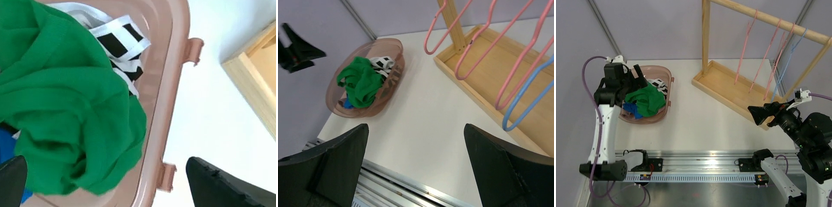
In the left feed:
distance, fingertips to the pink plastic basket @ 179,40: 292 millimetres.
